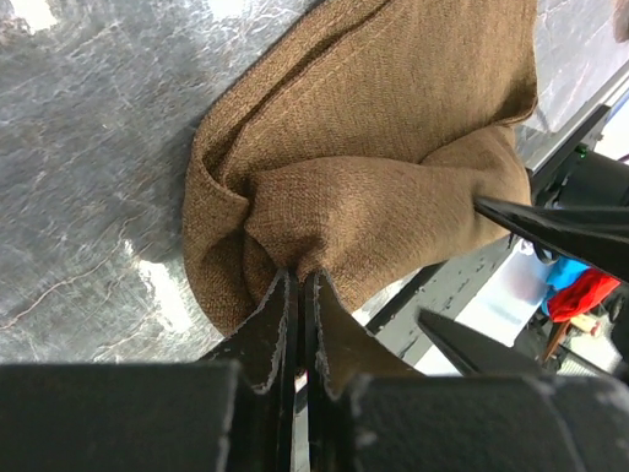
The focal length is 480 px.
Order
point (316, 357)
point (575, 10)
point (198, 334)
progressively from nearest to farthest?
point (316, 357), point (198, 334), point (575, 10)

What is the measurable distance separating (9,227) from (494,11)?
0.21 m

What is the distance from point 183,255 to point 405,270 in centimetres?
8.2

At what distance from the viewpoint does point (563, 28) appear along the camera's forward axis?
0.30 m

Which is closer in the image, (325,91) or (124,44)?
(124,44)

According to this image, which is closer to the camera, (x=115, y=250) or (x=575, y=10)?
(x=115, y=250)

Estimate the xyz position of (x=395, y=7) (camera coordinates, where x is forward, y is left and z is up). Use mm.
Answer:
(156, -27, 75)

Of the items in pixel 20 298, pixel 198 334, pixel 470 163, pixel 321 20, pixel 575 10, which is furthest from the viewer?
pixel 575 10

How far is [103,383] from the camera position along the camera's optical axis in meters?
0.03

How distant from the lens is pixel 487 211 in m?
0.21

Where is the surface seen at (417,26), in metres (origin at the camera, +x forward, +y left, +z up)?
(0.172, -0.037, 0.076)

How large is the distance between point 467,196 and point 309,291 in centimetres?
11.6

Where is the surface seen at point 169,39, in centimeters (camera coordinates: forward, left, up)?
(10.8, 3.3, 4.5)

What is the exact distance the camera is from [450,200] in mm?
198

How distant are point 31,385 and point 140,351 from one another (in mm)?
128

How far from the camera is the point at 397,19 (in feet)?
0.53

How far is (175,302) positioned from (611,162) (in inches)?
17.57

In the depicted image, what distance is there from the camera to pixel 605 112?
0.50 meters

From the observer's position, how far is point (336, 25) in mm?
142

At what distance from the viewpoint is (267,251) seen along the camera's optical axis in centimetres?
14.8

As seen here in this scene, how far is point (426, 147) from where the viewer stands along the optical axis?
0.729 ft

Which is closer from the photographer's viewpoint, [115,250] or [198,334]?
[115,250]

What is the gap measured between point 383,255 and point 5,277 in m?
0.11
